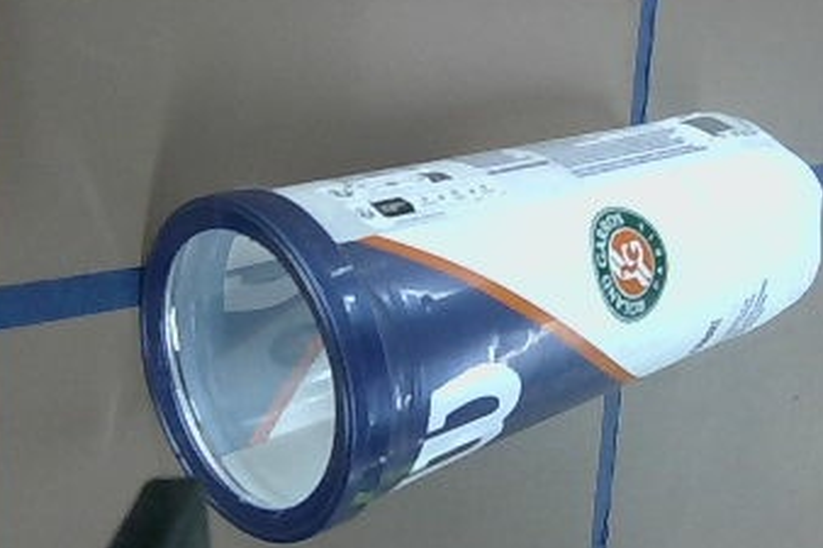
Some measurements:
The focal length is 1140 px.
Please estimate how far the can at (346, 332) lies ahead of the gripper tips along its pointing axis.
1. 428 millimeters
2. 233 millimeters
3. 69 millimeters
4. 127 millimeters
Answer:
3.
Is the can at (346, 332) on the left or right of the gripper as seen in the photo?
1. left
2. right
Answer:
1.
